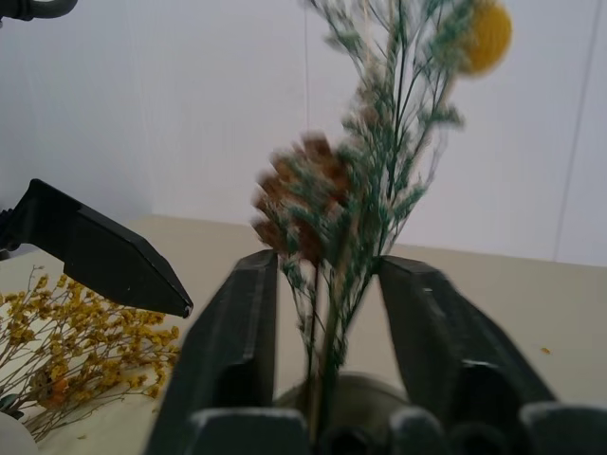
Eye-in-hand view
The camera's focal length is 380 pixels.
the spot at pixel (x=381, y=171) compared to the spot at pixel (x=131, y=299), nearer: spot at pixel (x=381, y=171)
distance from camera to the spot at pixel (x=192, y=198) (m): 0.800
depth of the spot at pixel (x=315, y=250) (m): 0.101
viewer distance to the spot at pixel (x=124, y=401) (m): 0.299
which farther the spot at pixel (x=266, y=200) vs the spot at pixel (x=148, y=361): spot at pixel (x=148, y=361)
